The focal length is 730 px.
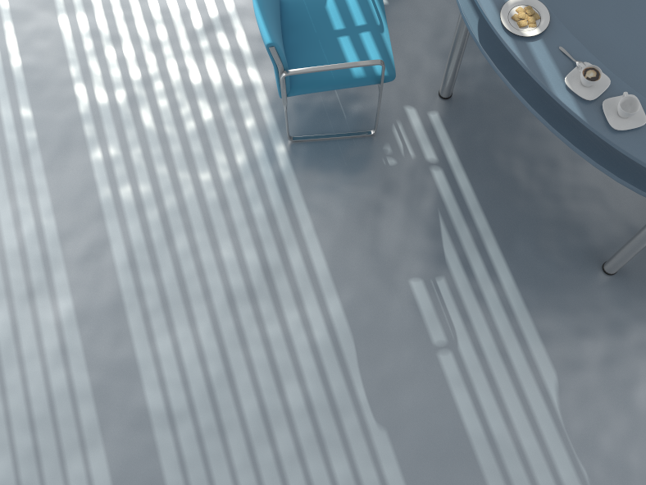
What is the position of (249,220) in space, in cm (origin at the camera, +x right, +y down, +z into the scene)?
(-32, -10, 315)

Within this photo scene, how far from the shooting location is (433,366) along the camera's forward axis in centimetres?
291

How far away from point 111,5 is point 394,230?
181 centimetres

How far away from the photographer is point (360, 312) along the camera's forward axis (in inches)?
118

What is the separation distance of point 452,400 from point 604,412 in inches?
22.8

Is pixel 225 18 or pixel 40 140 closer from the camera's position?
pixel 40 140

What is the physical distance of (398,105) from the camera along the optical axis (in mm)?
3355

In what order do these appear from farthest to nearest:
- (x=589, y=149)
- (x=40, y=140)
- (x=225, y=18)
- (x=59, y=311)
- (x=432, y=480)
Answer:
(x=225, y=18) → (x=40, y=140) → (x=59, y=311) → (x=432, y=480) → (x=589, y=149)

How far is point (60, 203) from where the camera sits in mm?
3182

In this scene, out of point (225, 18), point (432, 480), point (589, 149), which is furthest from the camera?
point (225, 18)

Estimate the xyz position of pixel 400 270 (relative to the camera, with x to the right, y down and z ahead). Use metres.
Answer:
(0.32, 0.12, 3.06)

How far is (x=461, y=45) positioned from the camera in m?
3.00

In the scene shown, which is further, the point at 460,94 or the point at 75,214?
the point at 460,94

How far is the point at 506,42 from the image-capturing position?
2397mm

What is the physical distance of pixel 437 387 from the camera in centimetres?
288

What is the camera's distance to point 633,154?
7.36 ft

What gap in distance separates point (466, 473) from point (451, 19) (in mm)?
2086

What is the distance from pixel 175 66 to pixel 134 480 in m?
1.88

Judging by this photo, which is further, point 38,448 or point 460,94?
point 460,94

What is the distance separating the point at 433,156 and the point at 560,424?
124 cm

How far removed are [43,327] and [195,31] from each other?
157 cm

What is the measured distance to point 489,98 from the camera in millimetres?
3366

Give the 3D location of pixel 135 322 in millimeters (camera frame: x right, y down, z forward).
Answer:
(-777, 330, 2981)
